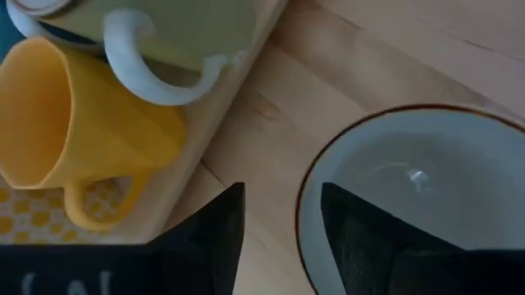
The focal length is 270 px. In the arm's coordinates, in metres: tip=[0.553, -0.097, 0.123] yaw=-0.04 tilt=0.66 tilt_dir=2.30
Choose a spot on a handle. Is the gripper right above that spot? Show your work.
Handle: pixel (128, 24)
Going straight down, the gripper lands at: (348, 187)
Offset right in the image ≈ -0.076 m
Offset up in the image ≈ 0.085 m
Image right, in the arm's axes = (cos(yaw), sin(yaw)) = (cos(-0.04), sin(-0.04)) = (0.999, -0.040)
Image up, in the arm's axes = (-sin(yaw), cos(yaw)) = (0.040, 0.999)
Move = offset right · image right + offset up · image up = -0.076 · (0.999, -0.040) + 0.085 · (0.040, 0.999) = (-0.073, 0.088) m
Target = tip + move = (0.553, -0.097) + (-0.073, 0.088) = (0.480, -0.009) m
Distance to move = √((-0.073)² + 0.088²) = 0.114 m
Lined up (within 0.02 m)? 0.114 ≥ 0.02, so no
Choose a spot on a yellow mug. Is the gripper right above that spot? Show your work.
Yellow mug: pixel (84, 134)
Going straight down, the gripper lands at: (348, 187)
Offset right in the image ≈ -0.118 m
Offset up in the image ≈ 0.032 m
Image right, in the arm's axes = (cos(yaw), sin(yaw)) = (cos(-0.04), sin(-0.04)) = (0.999, -0.040)
Image up, in the arm's axes = (-sin(yaw), cos(yaw)) = (0.040, 0.999)
Move = offset right · image right + offset up · image up = -0.118 · (0.999, -0.040) + 0.032 · (0.040, 0.999) = (-0.117, 0.037) m
Target = tip + move = (0.553, -0.097) + (-0.117, 0.037) = (0.436, -0.060) m
Distance to move = √((-0.117)² + 0.037²) = 0.123 m
Lined up (within 0.02 m)? 0.123 ≥ 0.02, so no
